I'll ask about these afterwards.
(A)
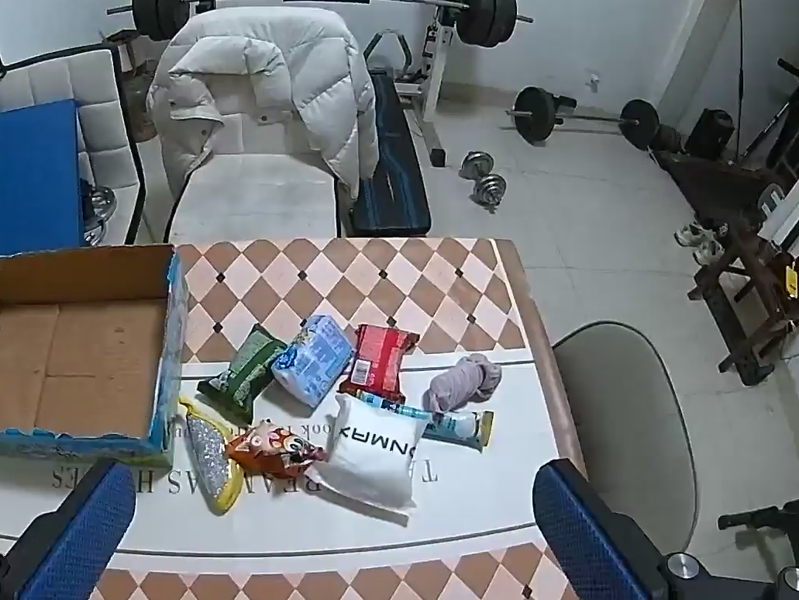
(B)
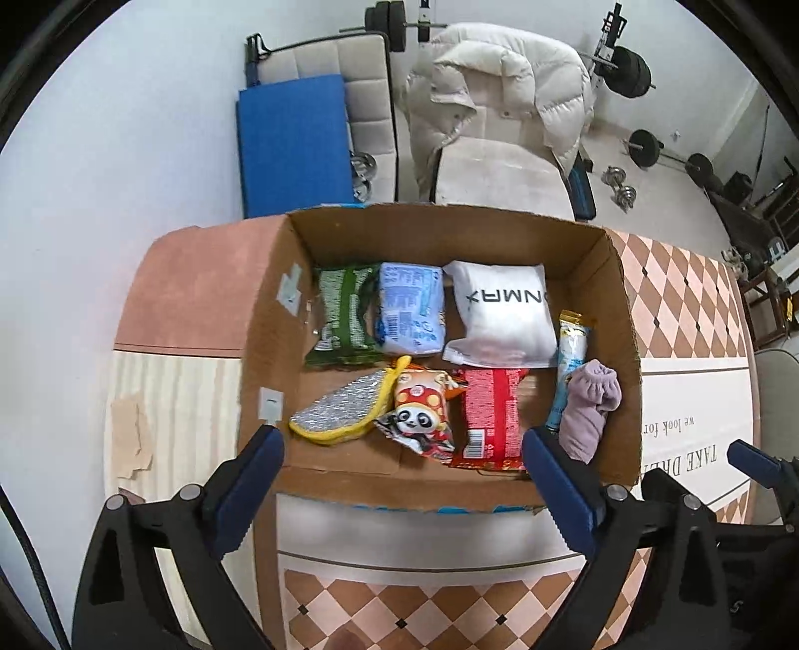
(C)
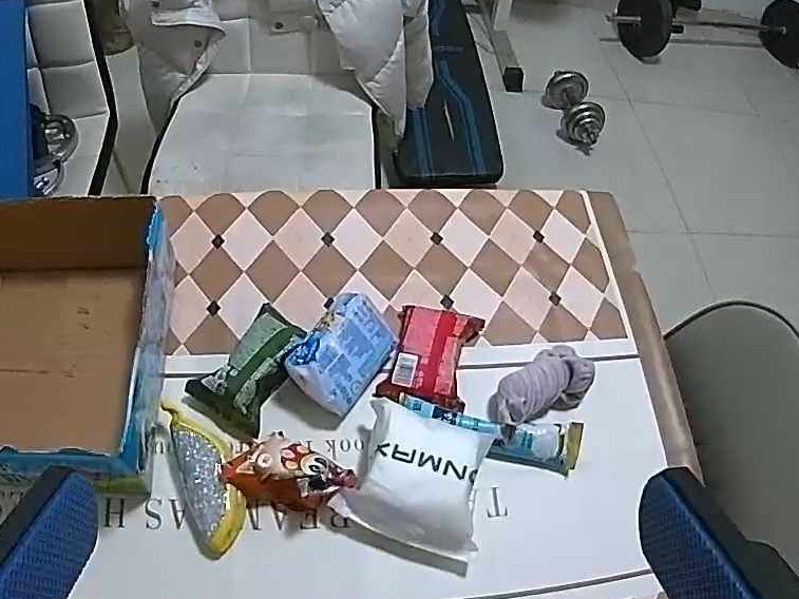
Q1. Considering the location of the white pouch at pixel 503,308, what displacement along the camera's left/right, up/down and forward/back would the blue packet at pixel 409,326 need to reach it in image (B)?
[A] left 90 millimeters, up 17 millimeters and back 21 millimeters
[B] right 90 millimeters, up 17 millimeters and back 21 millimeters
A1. B

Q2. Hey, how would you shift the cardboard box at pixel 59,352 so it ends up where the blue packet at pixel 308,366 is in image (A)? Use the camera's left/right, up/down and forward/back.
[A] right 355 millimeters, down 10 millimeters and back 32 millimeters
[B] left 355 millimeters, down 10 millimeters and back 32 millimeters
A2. A

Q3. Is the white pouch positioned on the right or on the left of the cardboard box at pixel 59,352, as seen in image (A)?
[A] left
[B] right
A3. B

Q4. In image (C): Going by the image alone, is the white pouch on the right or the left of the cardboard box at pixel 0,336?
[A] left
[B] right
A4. B

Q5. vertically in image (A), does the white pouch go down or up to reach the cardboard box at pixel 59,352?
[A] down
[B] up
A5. B

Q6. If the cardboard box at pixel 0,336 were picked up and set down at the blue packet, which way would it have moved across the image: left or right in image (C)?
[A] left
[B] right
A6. B

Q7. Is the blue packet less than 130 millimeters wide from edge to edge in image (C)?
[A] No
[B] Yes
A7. B

